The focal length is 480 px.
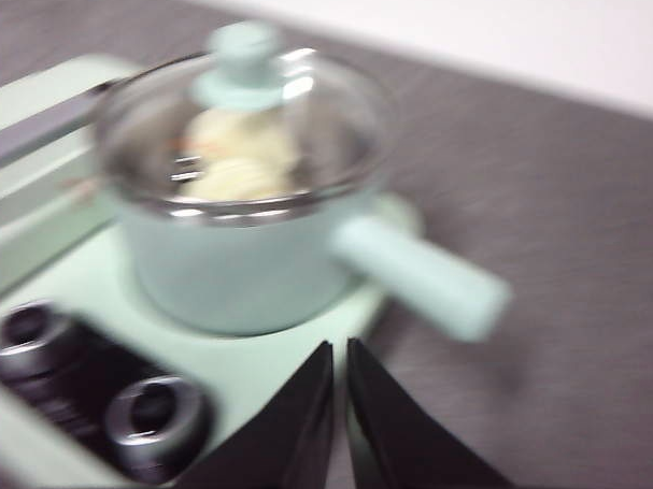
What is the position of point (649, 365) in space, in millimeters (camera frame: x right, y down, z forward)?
(217, 82, 324)

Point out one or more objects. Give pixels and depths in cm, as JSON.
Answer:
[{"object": "buns", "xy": [233, 157], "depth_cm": 28.5}]

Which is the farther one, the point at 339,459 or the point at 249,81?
the point at 339,459

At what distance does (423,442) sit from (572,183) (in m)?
0.468

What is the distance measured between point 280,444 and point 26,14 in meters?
0.903

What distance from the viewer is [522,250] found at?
0.403 meters

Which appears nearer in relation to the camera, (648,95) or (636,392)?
(636,392)

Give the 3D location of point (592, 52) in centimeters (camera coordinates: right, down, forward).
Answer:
(32.2, -23.4, 58.2)

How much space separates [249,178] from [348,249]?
6.5cm

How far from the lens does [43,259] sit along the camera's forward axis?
0.957 feet

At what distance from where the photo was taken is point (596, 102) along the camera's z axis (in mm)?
598

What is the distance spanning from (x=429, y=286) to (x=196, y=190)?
0.428 ft

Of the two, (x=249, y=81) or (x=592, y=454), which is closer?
(x=249, y=81)

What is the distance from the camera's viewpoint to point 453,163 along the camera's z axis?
0.493 metres

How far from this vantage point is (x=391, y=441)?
0.253ft

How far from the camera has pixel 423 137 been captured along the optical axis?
1.740 ft

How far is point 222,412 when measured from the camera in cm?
23.4

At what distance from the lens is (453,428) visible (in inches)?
11.39
